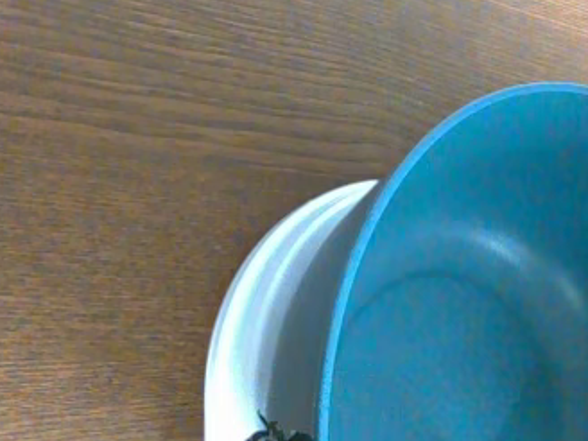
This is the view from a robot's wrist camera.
In this image, the depth of the spot at (241, 110) is roughly 8.9 inches.
The distance from the camera to the spot at (115, 138) is 8.0 inches.
From the lens, the spot at (34, 212) is about 7.3 inches away.
In this image, the depth of the spot at (319, 94) is roughly 9.7 inches.
The distance between the lens and the spot at (248, 221) is 8.5 inches.
The spot at (156, 246) is at a depth of 7.8 inches.
The camera sees the spot at (587, 146) at a depth of 6.7 inches.
From the spot at (34, 212) to the spot at (319, 94) it is 4.8 inches.
